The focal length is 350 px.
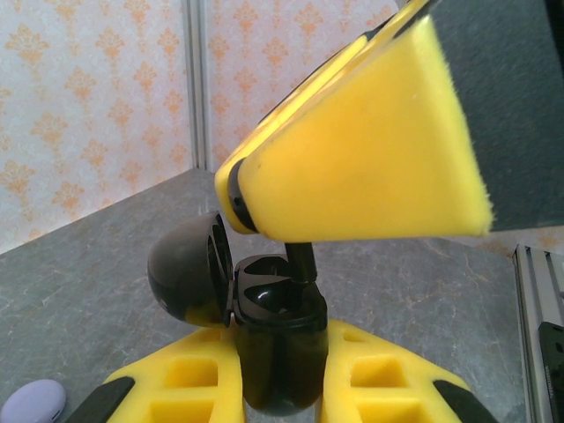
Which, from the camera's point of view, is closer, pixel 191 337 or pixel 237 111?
pixel 191 337

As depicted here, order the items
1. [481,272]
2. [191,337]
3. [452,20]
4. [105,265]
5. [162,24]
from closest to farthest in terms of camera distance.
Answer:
[452,20]
[191,337]
[105,265]
[481,272]
[162,24]

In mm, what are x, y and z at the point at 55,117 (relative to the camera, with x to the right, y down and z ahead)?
(-372, -158, 574)

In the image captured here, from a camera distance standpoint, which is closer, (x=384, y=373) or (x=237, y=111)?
(x=384, y=373)

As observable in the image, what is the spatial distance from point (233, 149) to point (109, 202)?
0.311m

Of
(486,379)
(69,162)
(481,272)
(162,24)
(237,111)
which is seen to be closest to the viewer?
(486,379)

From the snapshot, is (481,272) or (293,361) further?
(481,272)

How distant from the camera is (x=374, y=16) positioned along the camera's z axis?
60.0 cm

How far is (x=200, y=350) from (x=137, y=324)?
15.71 inches

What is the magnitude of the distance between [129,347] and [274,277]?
0.379 metres

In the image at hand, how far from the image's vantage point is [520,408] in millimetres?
352

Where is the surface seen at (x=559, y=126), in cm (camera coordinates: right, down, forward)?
(4.4, -1.4, 5.4)

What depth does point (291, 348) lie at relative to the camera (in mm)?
67

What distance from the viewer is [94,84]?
61.9 centimetres

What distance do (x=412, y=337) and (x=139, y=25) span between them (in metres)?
0.714

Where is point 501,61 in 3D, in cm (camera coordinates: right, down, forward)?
(3.3, -2.2, 5.0)

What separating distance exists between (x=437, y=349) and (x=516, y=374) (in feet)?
0.275

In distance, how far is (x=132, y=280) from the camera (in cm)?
49.0

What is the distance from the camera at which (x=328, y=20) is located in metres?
0.638

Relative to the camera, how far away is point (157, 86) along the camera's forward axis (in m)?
0.740

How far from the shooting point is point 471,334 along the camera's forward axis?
1.427ft

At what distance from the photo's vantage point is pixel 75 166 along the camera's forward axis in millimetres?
626
